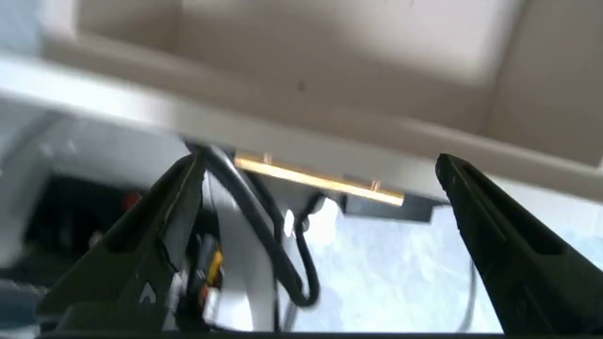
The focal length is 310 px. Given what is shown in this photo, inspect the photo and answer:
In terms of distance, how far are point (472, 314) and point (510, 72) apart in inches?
30.99

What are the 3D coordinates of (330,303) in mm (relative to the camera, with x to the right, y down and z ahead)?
(84, 363, 837)

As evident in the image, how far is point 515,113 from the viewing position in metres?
0.288

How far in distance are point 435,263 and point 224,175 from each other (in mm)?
629

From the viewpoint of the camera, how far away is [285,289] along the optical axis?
549mm

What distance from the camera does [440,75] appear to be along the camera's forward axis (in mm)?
325

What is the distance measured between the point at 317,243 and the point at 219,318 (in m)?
0.307

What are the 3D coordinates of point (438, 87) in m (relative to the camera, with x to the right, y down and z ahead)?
(0.148, -0.088, 0.327)

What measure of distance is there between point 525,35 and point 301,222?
0.590m

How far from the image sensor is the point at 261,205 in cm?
51.0

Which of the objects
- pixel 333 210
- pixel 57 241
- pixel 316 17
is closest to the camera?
pixel 316 17

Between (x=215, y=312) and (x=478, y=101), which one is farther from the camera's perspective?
(x=215, y=312)

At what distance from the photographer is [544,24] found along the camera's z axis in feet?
0.903

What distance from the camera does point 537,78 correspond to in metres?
0.270

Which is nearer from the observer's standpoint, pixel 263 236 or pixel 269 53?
pixel 269 53

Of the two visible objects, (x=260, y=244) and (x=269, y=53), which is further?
(x=260, y=244)

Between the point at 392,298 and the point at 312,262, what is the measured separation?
0.282m

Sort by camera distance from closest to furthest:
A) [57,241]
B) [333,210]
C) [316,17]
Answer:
[316,17] → [57,241] → [333,210]

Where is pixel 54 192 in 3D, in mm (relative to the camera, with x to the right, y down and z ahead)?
(-371, 34, 466)

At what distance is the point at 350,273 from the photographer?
2.672 feet

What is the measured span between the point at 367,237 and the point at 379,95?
0.533 m

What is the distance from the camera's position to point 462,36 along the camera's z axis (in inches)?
12.48

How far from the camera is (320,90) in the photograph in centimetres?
32.3
